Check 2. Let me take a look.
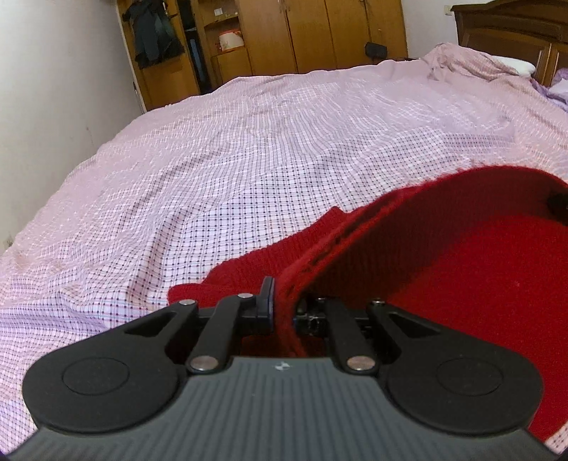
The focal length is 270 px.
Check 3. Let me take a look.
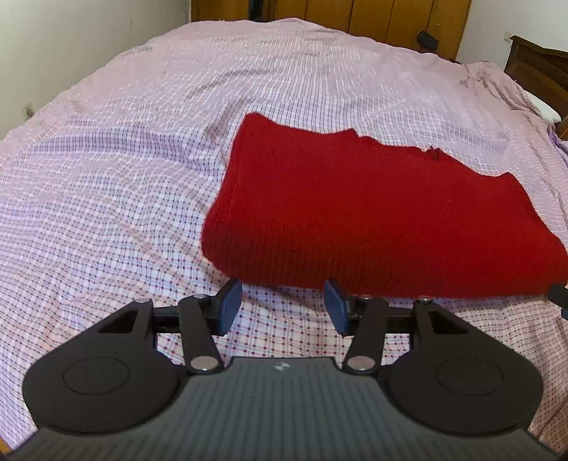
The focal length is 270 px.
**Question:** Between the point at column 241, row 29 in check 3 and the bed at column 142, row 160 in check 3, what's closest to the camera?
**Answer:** The bed at column 142, row 160 in check 3

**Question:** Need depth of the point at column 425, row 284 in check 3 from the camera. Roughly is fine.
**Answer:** 18 centimeters

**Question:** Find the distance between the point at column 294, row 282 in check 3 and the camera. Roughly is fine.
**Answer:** 18 centimeters

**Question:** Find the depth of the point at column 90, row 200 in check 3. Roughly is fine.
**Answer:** 23 centimeters

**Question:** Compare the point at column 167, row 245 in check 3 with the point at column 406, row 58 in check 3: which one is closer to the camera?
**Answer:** The point at column 167, row 245 in check 3

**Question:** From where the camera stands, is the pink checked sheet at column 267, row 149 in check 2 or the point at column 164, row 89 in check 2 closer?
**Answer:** The pink checked sheet at column 267, row 149 in check 2

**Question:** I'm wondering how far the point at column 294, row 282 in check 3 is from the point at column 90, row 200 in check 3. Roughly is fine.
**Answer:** 23 centimeters

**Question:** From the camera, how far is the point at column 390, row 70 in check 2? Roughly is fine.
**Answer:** 94 centimeters

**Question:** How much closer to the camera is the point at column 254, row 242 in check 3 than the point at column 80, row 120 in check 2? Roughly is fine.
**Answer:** 138 centimeters

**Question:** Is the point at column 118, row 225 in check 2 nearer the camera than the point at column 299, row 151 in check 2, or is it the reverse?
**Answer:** The point at column 118, row 225 in check 2

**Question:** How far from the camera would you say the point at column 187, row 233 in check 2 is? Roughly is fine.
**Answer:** 26 centimeters

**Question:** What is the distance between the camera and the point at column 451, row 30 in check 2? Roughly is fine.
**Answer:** 130 centimeters

